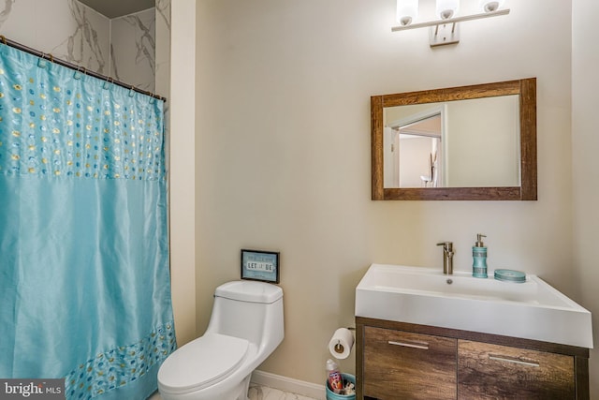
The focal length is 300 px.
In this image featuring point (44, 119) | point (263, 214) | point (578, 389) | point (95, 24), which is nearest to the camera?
point (578, 389)

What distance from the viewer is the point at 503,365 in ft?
3.75

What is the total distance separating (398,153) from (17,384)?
6.64ft

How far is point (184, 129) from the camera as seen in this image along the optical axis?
6.95 ft

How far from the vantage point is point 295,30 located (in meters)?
1.89

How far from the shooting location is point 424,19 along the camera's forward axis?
1626mm

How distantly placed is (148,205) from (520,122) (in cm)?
205

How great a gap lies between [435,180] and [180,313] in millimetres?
1829

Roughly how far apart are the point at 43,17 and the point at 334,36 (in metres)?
1.95

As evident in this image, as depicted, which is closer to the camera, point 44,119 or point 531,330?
point 531,330

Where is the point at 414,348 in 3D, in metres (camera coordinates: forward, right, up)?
(1.25, 0.47, -0.61)

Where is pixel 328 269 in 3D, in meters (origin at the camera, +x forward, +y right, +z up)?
(1.81, 0.18, -0.41)

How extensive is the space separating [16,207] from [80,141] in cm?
40

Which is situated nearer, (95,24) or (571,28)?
(571,28)

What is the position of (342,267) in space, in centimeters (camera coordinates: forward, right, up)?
(178, 25, -40)

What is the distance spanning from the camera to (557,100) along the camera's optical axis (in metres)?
1.42

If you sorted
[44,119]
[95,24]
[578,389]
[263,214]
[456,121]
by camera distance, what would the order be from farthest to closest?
1. [95,24]
2. [263,214]
3. [456,121]
4. [44,119]
5. [578,389]

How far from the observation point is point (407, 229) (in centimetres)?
166

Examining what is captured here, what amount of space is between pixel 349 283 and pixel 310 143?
86 centimetres

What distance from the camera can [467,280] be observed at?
4.83ft

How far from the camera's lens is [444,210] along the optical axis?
159 cm

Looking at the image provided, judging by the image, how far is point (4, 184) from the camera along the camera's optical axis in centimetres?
121

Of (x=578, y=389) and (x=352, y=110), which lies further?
(x=352, y=110)
